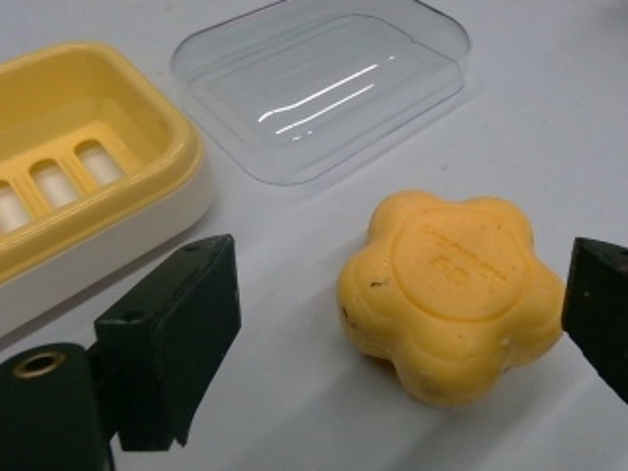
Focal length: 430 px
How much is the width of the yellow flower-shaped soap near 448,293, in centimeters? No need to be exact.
6
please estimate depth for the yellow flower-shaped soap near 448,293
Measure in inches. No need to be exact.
4
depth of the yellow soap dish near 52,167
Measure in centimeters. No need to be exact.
17
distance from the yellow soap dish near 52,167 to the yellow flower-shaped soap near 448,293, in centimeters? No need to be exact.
16
